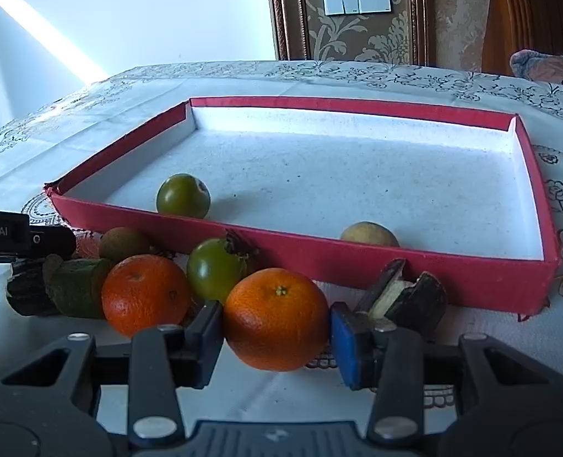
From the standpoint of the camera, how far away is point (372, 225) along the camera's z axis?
201mm

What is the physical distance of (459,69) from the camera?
1.082 m

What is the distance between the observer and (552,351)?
0.498 ft

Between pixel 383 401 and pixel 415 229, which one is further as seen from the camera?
pixel 415 229

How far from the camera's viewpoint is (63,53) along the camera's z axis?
33.80 inches

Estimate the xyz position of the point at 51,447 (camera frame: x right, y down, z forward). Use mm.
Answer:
(-34, 33, 48)

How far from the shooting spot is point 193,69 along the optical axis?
71.0 cm

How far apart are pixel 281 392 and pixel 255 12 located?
3.066ft

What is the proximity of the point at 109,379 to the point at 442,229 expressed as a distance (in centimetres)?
20.4

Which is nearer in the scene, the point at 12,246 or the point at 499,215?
the point at 12,246

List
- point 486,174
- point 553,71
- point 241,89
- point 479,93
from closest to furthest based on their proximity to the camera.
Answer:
1. point 486,174
2. point 479,93
3. point 241,89
4. point 553,71

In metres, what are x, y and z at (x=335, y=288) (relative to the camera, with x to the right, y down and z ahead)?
(0.027, 0.030, 0.202)

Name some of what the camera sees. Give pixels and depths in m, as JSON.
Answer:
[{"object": "split dark fruit", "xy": [406, 297], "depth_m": 0.156}, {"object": "brown fruit", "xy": [124, 243], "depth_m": 0.224}, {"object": "small pale fruit", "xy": [369, 234], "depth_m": 0.196}, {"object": "green tomato", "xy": [183, 196], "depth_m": 0.249}, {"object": "orange", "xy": [277, 327], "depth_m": 0.128}, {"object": "red tray", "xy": [299, 250], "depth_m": 0.195}]

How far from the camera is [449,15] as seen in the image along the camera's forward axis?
3.242 feet

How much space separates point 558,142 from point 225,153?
31.5 cm

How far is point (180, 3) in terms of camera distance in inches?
33.61

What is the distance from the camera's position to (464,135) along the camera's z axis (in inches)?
12.16

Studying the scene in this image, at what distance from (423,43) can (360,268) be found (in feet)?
3.288
